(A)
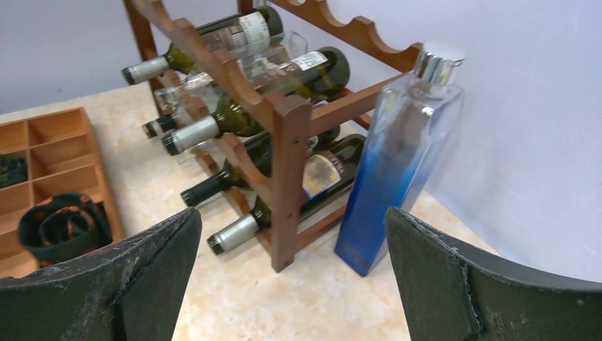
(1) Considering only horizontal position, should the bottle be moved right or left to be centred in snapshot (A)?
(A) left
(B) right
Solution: (A)
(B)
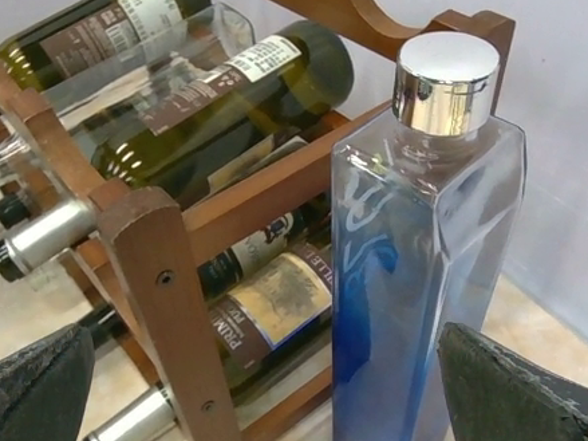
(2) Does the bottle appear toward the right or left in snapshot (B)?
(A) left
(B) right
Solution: (B)
